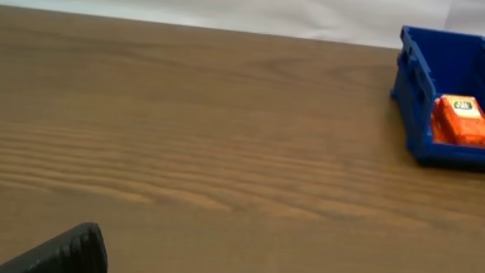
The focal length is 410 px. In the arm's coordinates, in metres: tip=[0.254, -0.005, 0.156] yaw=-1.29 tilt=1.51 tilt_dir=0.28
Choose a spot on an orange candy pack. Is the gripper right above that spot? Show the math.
Orange candy pack: at (461, 125)
Going straight down, the gripper lands: below the picture
Error right in the picture ≈ 0.151 m
Error up in the picture ≈ 0.255 m
Picture right, in the arm's axes = (cos(yaw), sin(yaw)) = (cos(-1.29), sin(-1.29)) = (0.277, -0.961)
Picture up, in the arm's axes = (-sin(yaw), cos(yaw)) = (0.961, 0.277)
Move = error right * picture right + error up * picture up = 0.151 * (0.277, -0.961) + 0.255 * (0.961, 0.277) = (0.287, -0.074) m
Goal = tip + move = (0.254, -0.005) + (0.287, -0.074) = (0.541, -0.079) m
Distance to move = sqrt(0.287^2 + (-0.074)^2) = 0.296 m
Lined up (within 0.02 m)? 0.296 >= 0.02, so no
